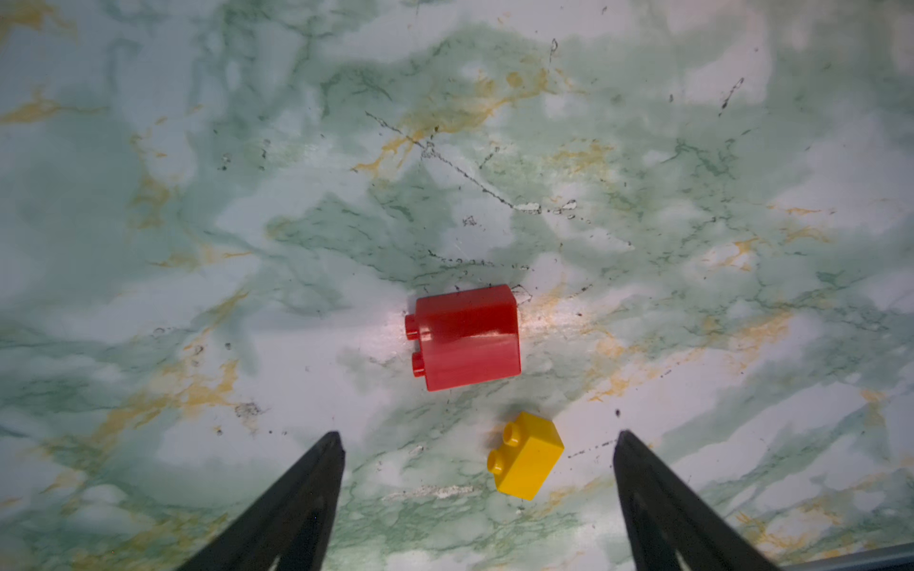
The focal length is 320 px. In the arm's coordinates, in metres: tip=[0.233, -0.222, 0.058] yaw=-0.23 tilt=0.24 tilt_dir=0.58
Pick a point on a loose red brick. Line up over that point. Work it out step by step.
Loose red brick: at (468, 336)
Where the gripper would land: (458, 376)
Offset right in the image ≈ 0.003 m
Offset up in the image ≈ 0.016 m
Image right, in the arm's axes = (cos(yaw), sin(yaw)) = (cos(-0.23), sin(-0.23)) = (0.974, -0.228)
Image up, in the arm's axes = (-sin(yaw), cos(yaw)) = (0.228, 0.974)
Move = offset right × image right + offset up × image up = 0.003 × (0.974, -0.228) + 0.016 × (0.228, 0.974) = (0.007, 0.015) m
Goal = tip + move = (0.233, -0.222) + (0.007, 0.015) = (0.240, -0.207) m
Length of the move = √(0.007² + 0.015²) = 0.017 m
Lined up already (within 0.02 m)? 0.017 < 0.02, so yes
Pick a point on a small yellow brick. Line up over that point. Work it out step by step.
Small yellow brick: at (526, 462)
Where the gripper would land: (458, 376)
Offset right in the image ≈ 0.030 m
Offset up in the image ≈ -0.045 m
Image right, in the arm's axes = (cos(yaw), sin(yaw)) = (cos(-0.23), sin(-0.23)) = (0.974, -0.228)
Image up, in the arm's axes = (-sin(yaw), cos(yaw)) = (0.228, 0.974)
Move = offset right × image right + offset up × image up = 0.030 × (0.974, -0.228) + (-0.045) × (0.228, 0.974) = (0.019, -0.051) m
Goal = tip + move = (0.233, -0.222) + (0.019, -0.051) = (0.252, -0.273) m
Length of the move = √(0.019² + (-0.051)²) = 0.054 m
Lined up already (within 0.02 m)? 0.054 ≥ 0.02, so no
